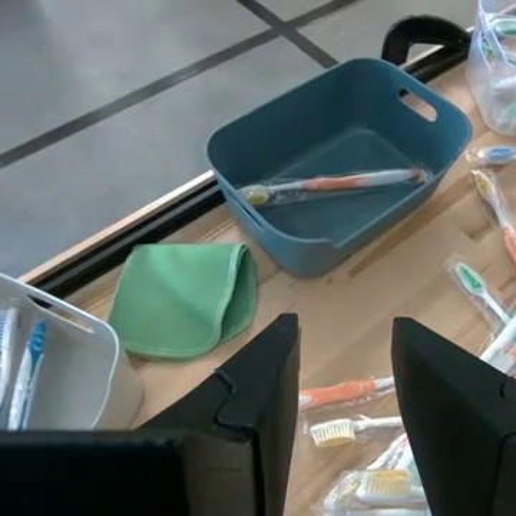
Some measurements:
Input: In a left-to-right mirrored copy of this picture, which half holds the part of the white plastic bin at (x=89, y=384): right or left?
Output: right
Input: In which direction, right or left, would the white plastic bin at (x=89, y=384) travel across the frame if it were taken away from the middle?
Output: left
